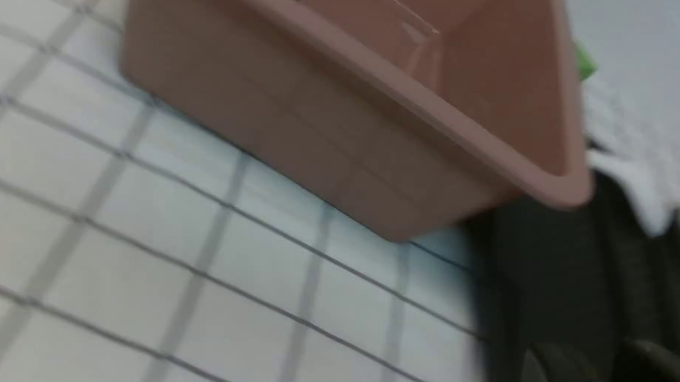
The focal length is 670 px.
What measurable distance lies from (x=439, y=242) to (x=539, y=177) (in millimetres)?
102

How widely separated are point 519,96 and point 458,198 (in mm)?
97

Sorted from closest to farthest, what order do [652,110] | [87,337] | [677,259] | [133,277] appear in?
[87,337]
[133,277]
[677,259]
[652,110]

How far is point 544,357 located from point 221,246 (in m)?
0.17

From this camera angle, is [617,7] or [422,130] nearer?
[422,130]

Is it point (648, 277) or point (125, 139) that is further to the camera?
point (648, 277)

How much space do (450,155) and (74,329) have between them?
15.2cm

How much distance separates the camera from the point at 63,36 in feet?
0.95

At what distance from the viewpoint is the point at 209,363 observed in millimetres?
227

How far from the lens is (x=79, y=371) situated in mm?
198

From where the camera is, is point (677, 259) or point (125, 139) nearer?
point (125, 139)

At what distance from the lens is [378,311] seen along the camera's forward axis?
29.4 cm

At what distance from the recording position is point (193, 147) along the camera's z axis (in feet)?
0.95

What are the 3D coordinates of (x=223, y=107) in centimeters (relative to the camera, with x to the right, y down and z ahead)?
(-4.9, -3.5, 28.5)

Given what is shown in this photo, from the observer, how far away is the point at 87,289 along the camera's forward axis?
217 mm

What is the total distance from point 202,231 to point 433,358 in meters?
0.12

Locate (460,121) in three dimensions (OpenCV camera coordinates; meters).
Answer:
(0.045, -0.026, 0.250)

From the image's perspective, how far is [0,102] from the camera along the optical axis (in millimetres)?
247

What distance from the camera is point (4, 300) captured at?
19.8 centimetres

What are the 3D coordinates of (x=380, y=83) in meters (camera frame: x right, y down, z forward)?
(0.014, -0.038, 0.237)

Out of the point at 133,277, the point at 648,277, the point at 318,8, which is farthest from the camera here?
the point at 648,277

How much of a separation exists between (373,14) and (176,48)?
0.23 metres

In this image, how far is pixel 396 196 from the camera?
298mm
